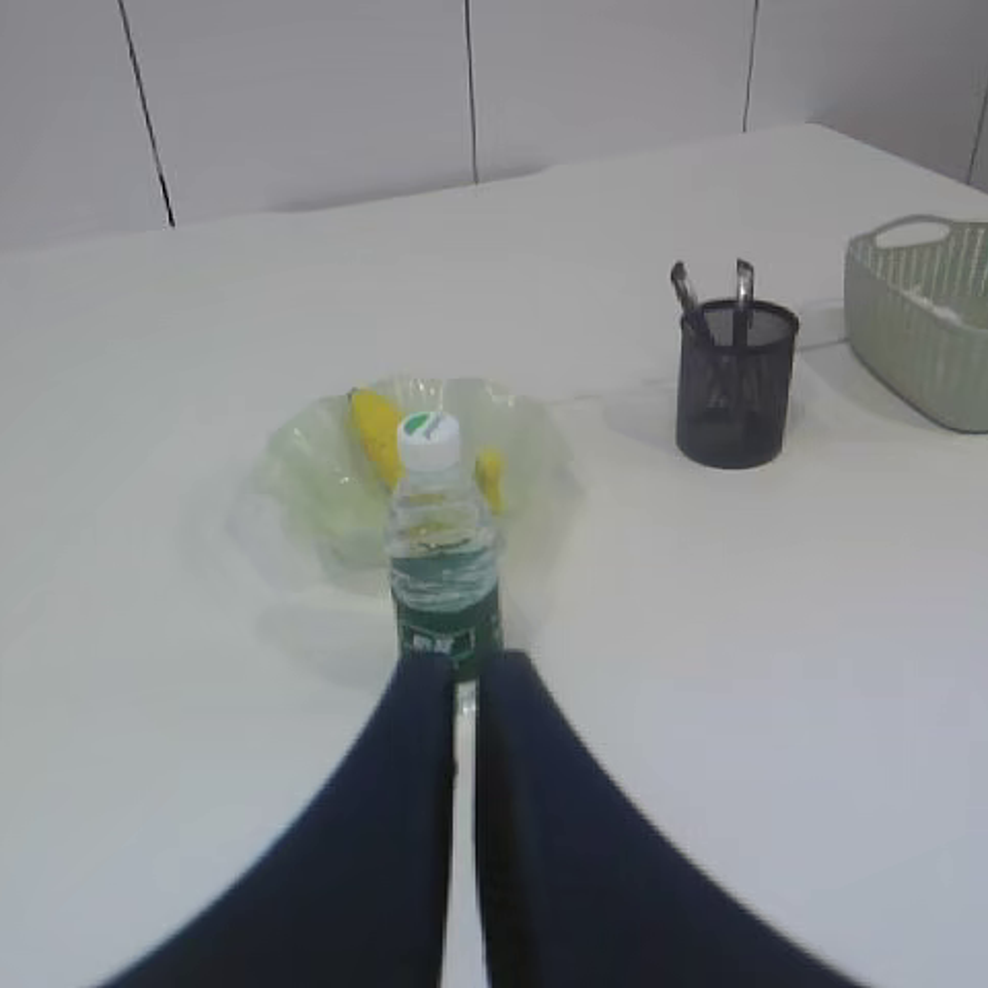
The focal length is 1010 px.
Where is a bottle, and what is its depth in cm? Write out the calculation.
Position in the image: (439, 523)
Opposite edges: (392, 561), (495, 558)
Apparent size = sqrt((495 - 392)^2 + (561 - 558)^2) = 103 px
Physical size: about 5.4 cm
Distance = focal length * physical size / apparent size = 1010 * 5.4 / 103 = 53.0 cm
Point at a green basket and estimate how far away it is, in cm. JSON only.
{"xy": [974, 293], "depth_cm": 89.8}
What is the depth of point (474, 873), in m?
0.110
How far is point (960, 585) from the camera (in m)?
0.632
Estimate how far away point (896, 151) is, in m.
1.518
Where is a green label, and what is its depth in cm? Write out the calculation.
Position in the image: (464, 637)
Opposite edges: (401, 644), (501, 631)
Apparent size = sqrt((501 - 401)^2 + (644 - 631)^2) = 101 px
Physical size: about 5.5 cm
Distance = focal length * physical size / apparent size = 1010 * 5.5 / 101 = 55.0 cm
